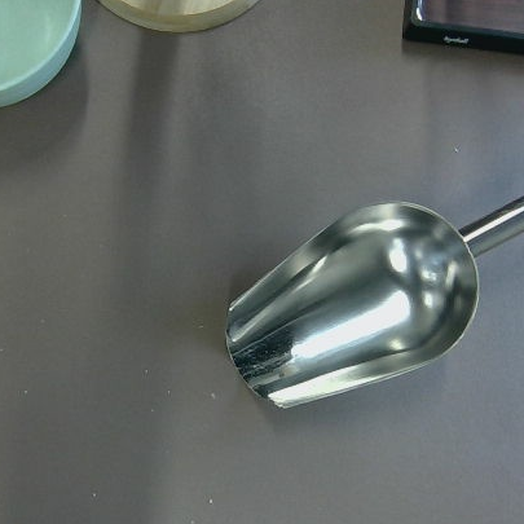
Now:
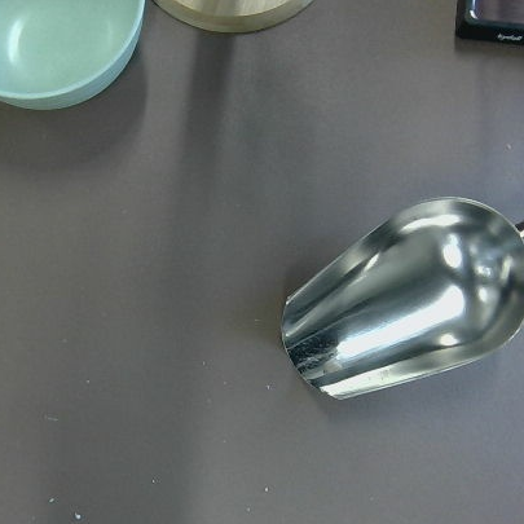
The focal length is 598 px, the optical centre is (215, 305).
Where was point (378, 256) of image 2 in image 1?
[325, 259]
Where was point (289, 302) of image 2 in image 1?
[234, 307]
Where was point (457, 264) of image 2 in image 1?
[403, 269]
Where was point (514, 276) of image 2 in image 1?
[458, 281]
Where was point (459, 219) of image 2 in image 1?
[404, 223]
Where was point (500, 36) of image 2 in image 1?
[446, 39]
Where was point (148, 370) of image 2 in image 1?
[89, 379]
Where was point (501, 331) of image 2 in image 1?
[446, 337]
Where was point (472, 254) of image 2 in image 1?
[418, 258]
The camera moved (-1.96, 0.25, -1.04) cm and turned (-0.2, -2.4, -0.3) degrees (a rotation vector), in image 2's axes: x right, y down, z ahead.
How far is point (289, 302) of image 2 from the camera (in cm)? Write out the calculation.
In image 1: (234, 307)
Lens distortion: small
With the camera's turn undone = (234, 307) rotated by (0.2, 2.4, 0.3) degrees = (259, 305)
Disparity in x = 259 - 289 = -30 px
Pixels from centre = 259 - 215 = 44 px
Depth = (focal length × move right - pixels from centre × move ahead) / disparity = (598 × (-1.96) - 44 × (-1.04)) / (-30) = (-1172.08 - (-45.76)) / (-30) = -1126.32 / (-30) = 37.5 cm
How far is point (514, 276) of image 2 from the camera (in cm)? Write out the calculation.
In image 1: (458, 281)
Lens distortion: small
With the camera's turn undone = (458, 281) rotated by (0.2, 2.4, 0.3) degrees = (488, 280)
Disparity in x = 488 - 514 = -26 px
Pixels from centre = 488 - 215 = 273 px
Depth = (focal length × move right - pixels from centre × move ahead) / disparity = (598 × (-1.96) - 273 × (-1.04)) / (-26) = (-1172.08 - (-283.92)) / (-26) = -888.16 / (-26) = 34.2 cm
